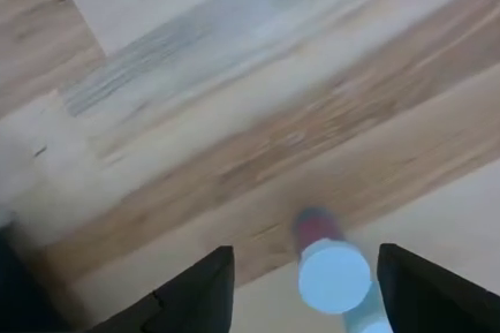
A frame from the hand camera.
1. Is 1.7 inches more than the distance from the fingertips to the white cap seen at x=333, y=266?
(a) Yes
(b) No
a
